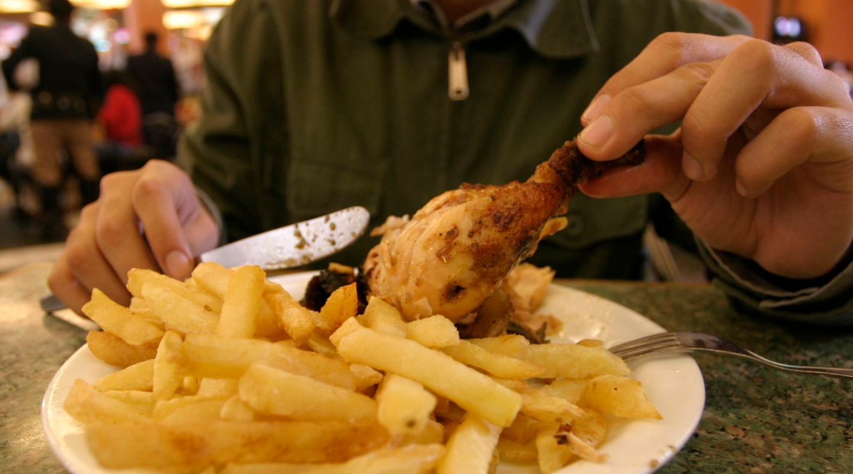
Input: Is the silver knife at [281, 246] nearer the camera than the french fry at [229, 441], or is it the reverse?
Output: the french fry
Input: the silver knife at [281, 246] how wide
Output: about 2 centimetres
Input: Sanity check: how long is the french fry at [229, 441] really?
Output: about 9 centimetres
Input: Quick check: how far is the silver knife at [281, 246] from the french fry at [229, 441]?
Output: about 18 centimetres
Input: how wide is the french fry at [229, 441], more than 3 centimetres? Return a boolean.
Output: false
